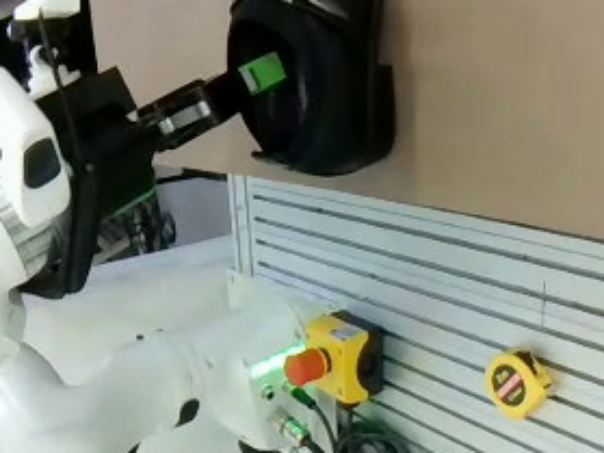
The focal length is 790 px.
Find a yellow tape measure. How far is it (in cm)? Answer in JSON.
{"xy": [518, 380], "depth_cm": 68.0}
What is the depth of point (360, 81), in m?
0.53
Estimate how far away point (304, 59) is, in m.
0.52
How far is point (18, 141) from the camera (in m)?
0.42
